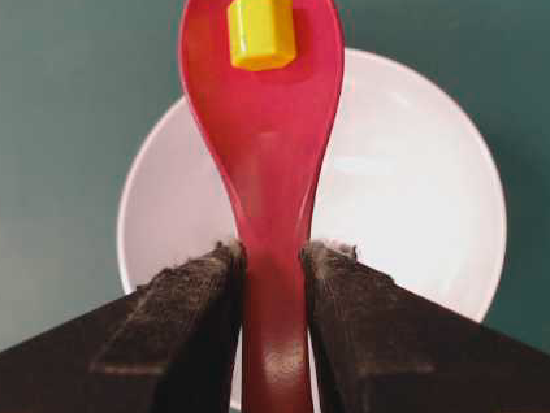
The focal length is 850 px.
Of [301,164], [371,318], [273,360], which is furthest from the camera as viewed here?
[301,164]

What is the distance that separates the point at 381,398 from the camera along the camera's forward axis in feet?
0.28

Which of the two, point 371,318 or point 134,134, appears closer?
point 371,318

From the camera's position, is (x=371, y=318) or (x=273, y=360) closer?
(x=371, y=318)

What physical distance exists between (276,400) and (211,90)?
0.06 m

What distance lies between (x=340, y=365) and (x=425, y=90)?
25.6 cm

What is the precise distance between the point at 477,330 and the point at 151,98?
34.3 centimetres

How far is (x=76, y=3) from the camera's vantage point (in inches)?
17.66

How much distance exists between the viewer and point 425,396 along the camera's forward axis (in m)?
0.08

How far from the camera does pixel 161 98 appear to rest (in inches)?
16.82

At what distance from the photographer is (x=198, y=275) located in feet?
0.42

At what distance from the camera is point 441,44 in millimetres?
422

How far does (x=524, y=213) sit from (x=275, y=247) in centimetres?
27.1

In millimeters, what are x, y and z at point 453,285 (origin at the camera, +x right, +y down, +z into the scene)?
(72, 32, 338)

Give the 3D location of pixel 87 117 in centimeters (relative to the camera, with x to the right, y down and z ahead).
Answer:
(-9.5, -4.5, 43.2)

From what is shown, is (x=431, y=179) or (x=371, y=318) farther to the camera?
(x=431, y=179)

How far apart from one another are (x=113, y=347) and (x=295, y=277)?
0.05 meters

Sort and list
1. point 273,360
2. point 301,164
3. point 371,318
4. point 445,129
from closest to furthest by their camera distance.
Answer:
point 371,318 → point 273,360 → point 301,164 → point 445,129

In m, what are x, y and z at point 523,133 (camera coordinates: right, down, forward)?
(0.119, -0.035, 0.403)

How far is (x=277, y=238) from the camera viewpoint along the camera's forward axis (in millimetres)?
148

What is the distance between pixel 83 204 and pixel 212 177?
0.08 metres

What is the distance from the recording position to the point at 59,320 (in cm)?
40.7

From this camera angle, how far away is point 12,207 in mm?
426
